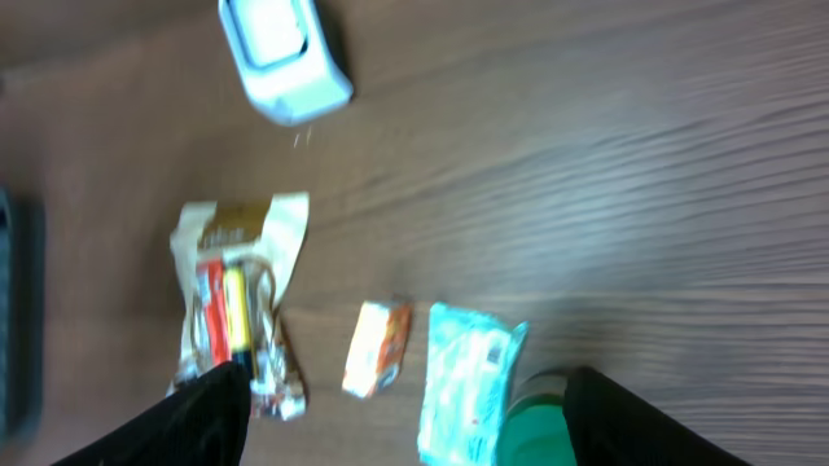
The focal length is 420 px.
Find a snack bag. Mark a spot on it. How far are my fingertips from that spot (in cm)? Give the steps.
Where the fingertips would meet: at (410, 385), depth ≈ 9.5 cm
Snack bag: at (381, 332), depth ≈ 33.4 cm
Forward = object depth − fingertip depth = 33.4 − 9.5 = 23.9 cm
Right of the fingertips ≈ -2.3 cm
Down from the fingertips ≈ 4.5 cm
Distance = √(forward² + right² + down²) = √(23.9² + (-2.3)² + 4.5²) = 24.4 cm
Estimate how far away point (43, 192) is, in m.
0.609
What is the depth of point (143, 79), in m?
0.548
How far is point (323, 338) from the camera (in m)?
0.411
